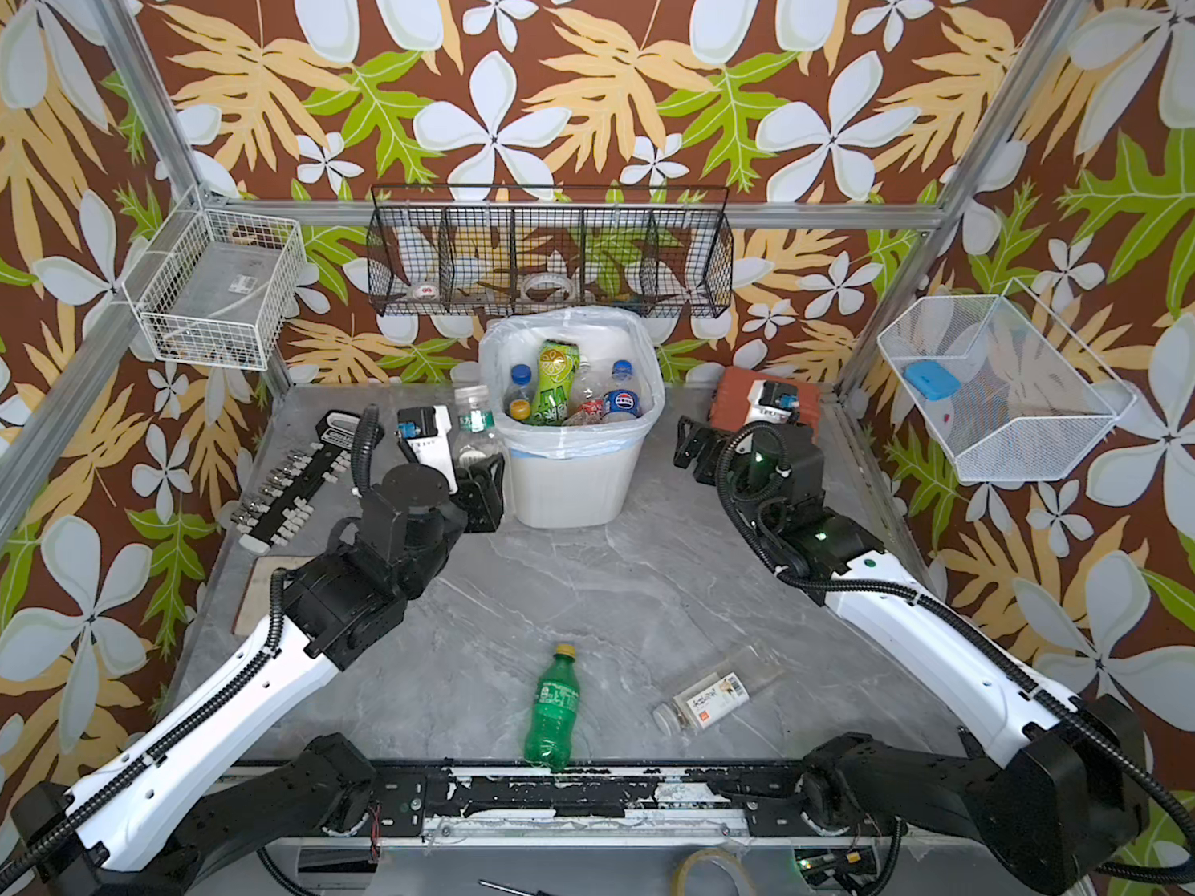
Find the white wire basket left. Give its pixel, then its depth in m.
(215, 288), 0.863 m
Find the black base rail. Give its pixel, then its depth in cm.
(830, 796), 66.2 cm
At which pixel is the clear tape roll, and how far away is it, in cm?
(541, 286), 99.8 cm
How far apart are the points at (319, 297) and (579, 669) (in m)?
0.795
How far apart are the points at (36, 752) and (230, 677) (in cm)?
40.6
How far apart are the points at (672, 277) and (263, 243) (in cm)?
68.6
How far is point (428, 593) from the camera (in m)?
0.945
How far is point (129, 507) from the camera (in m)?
0.796
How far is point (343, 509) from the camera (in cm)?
104.1
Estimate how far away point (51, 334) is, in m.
0.659
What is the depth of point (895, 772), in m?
0.568
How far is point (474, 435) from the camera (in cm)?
67.6
